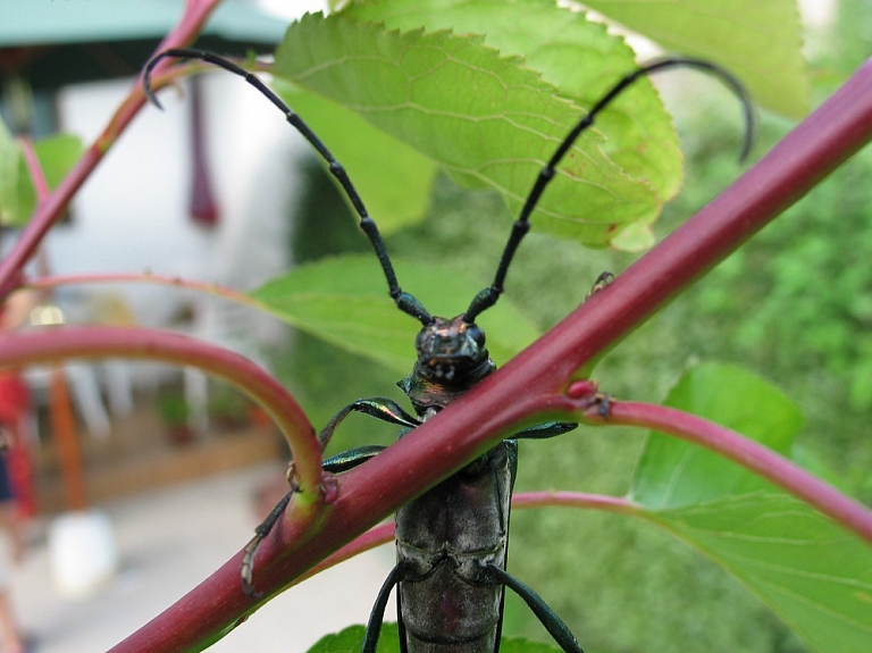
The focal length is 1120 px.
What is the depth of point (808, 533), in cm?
6.8
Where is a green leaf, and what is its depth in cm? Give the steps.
Pixel: (472, 119)
Opposite edges: (292, 27), (656, 211)
Span in the image = √((656 − 292)² + (211 − 27)²) = 408 px
True span ≈ 2.4 cm
Distance from the camera = focal length × true span / span in the image = 1120 × 2.4 / 408 = 6.6 cm
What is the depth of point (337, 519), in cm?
5.6
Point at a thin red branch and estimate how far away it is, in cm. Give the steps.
Pixel: (145, 279)
Opposite edges: (30, 279), (261, 304)
Span in the image = √((261 − 30)² + (304 − 279)²) = 232 px
True span ≈ 1.8 cm
Distance from the camera = focal length × true span / span in the image = 1120 × 1.8 / 232 = 8.7 cm
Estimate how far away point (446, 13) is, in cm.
7.0
